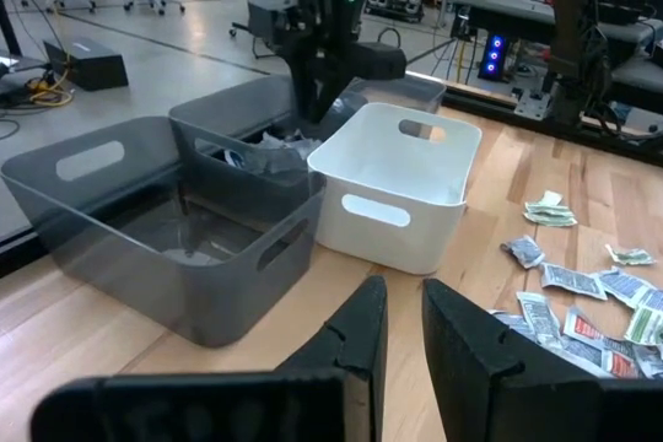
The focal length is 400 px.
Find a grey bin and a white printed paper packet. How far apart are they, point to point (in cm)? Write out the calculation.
Grey bin: pixel (176, 231), depth ≈ 37.7 cm
White printed paper packet: pixel (580, 283), depth ≈ 38.1 cm
Difference across the image ≈ 39.0 cm
Depth difference = 38.1 - 37.7 = 0.4 cm
Straight-line distance = √(difference across the image² + depth difference²) = √(39.0² + 0.4²) = 39.0 cm
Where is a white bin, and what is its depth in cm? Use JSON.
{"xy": [397, 173], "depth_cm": 50.8}
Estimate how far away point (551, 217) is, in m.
0.476
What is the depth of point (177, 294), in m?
0.250
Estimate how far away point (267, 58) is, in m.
3.742
